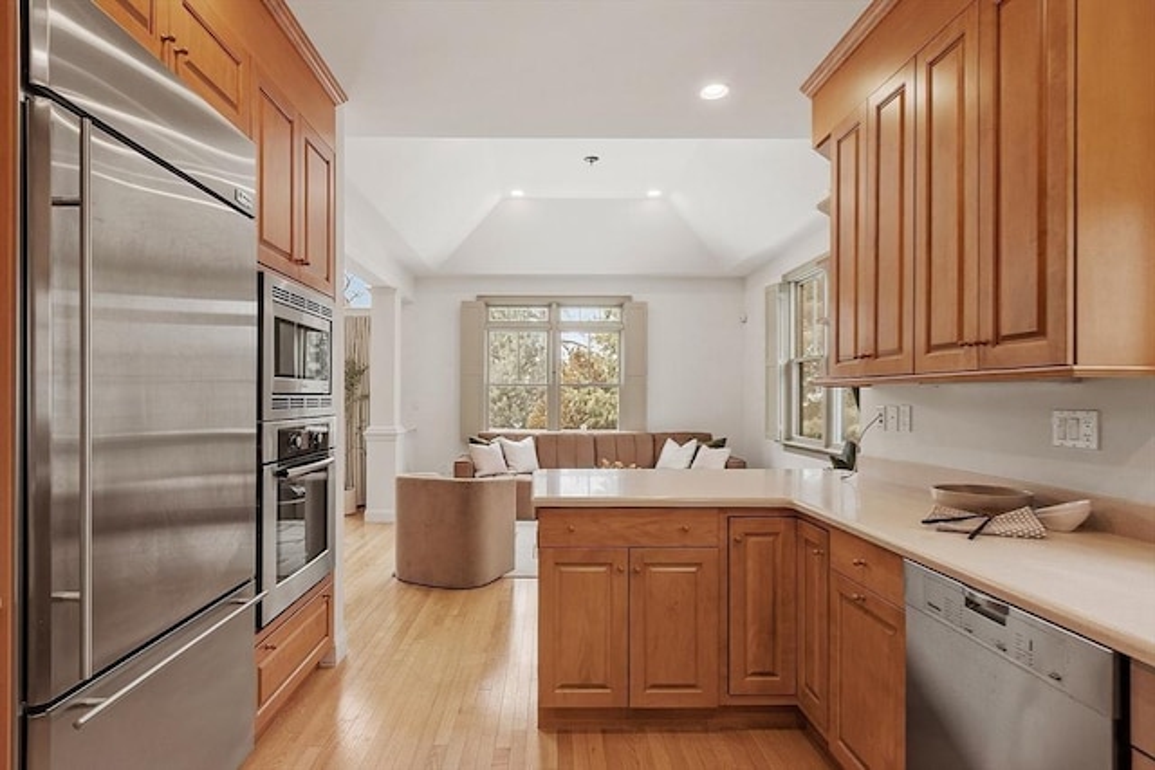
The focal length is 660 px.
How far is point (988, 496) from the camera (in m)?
1.99
